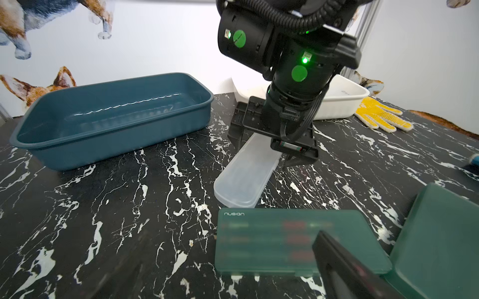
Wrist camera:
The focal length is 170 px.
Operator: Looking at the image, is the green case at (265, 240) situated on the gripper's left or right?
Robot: right
